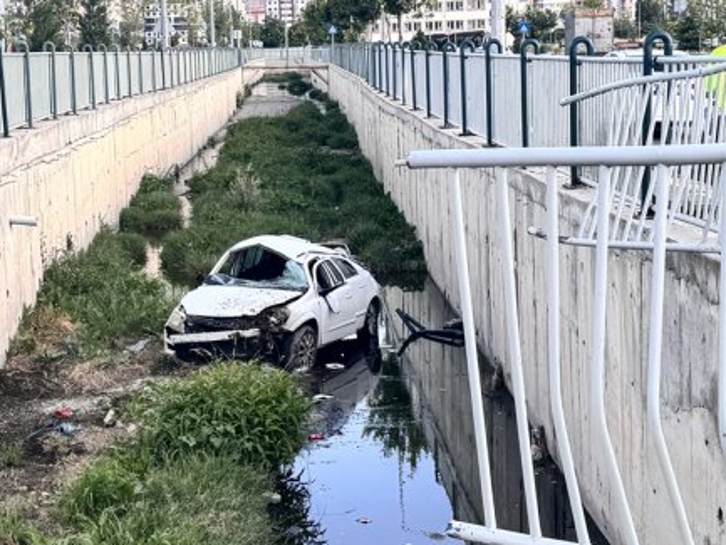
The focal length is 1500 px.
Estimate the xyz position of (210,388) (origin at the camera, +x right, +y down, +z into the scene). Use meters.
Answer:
(-1.25, 0.95, 12.27)

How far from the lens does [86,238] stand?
73.8 ft

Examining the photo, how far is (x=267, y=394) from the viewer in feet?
40.4

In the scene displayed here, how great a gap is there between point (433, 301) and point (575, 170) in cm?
842

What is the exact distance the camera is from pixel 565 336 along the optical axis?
453 inches

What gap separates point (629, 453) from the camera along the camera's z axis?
9.23 meters

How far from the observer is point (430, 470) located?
12.9 m

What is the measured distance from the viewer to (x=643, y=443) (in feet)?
28.9

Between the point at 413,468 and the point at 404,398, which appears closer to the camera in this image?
the point at 413,468

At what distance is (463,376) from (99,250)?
306 inches

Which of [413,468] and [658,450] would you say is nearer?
[658,450]

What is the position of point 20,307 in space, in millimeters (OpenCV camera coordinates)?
(-3802, 390, 16524)

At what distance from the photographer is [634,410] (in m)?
9.00

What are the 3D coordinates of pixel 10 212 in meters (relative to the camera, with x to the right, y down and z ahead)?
(-3.84, -0.66, 16.25)

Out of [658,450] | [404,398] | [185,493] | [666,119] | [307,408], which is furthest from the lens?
[404,398]

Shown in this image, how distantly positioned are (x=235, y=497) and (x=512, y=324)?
685 cm

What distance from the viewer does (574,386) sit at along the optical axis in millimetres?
10891

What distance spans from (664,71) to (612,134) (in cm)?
106

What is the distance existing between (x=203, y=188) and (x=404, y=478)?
2070cm

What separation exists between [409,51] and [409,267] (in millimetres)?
6661

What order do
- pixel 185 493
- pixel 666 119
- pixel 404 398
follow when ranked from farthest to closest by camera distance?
pixel 404 398 → pixel 185 493 → pixel 666 119

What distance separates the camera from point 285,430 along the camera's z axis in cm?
1218

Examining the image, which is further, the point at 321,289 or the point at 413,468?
the point at 321,289
